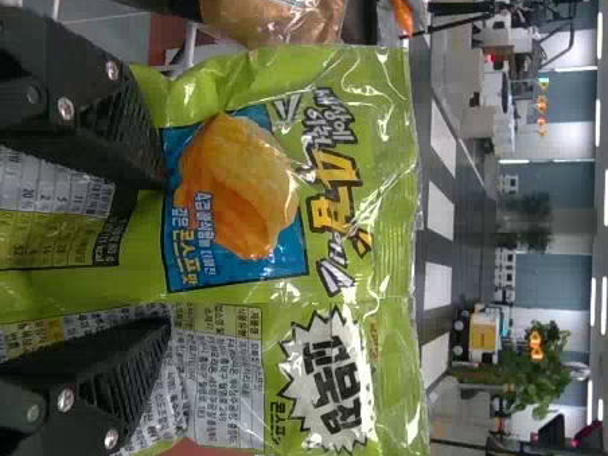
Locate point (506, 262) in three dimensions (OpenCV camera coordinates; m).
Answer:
(2.833, 0.490, 7.200)

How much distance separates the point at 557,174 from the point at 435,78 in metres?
2.798

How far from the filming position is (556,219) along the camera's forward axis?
275.26 inches

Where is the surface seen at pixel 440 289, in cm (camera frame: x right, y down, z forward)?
(156.1, 70.9, 593.6)

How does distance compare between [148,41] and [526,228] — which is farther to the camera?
[526,228]

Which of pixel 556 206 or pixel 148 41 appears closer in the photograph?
pixel 148 41

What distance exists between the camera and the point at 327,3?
19.5cm

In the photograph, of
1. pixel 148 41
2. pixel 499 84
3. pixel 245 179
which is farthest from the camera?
pixel 499 84

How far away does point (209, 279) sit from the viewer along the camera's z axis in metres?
0.176

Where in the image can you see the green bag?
(366, 253)

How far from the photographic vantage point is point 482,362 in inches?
258.55

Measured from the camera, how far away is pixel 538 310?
6948 millimetres

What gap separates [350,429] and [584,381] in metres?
7.754

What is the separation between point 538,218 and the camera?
7.096 m

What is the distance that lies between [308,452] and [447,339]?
6409 millimetres

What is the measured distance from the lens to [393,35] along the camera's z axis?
4.646ft

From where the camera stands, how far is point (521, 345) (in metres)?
6.729

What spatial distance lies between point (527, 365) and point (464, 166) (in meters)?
2.676
